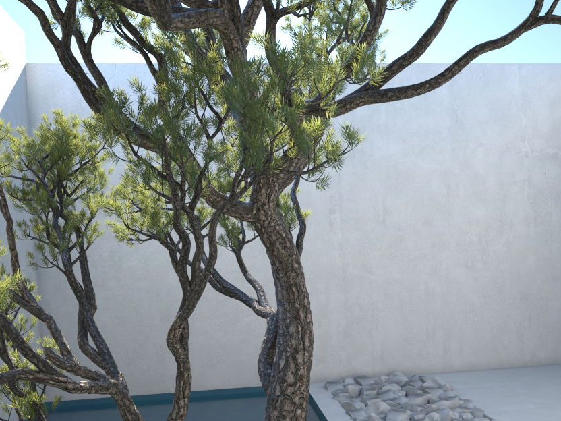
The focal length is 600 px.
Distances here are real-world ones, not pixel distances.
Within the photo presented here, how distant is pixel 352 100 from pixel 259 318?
3650 mm

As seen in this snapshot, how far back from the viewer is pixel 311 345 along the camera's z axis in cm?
217

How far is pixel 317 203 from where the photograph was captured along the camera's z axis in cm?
518

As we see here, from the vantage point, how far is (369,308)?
5167mm

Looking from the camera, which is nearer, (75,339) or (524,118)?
(75,339)

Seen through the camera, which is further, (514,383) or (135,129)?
(514,383)

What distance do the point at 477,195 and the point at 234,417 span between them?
9.48 feet

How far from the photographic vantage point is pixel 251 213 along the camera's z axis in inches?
86.5

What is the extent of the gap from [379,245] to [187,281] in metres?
3.62

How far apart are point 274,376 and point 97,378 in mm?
612

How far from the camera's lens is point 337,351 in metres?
5.11

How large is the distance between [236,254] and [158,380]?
2.67 meters

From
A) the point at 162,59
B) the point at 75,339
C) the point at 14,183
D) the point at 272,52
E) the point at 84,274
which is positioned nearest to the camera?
the point at 272,52

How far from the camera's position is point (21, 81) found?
484 cm

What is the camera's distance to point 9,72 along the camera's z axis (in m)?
4.57

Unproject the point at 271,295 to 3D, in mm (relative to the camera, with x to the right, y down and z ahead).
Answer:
(-78, 732, 5084)

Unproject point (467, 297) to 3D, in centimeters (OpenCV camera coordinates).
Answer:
(168, 78, 527)

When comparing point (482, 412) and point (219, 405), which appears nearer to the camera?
point (482, 412)

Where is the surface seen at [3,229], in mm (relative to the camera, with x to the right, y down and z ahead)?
(-1917, 137, 4202)

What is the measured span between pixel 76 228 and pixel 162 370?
276cm

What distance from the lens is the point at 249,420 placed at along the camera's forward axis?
4.17 metres

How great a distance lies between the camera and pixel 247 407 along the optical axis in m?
4.54

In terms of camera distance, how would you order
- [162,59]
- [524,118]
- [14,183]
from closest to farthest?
1. [162,59]
2. [14,183]
3. [524,118]
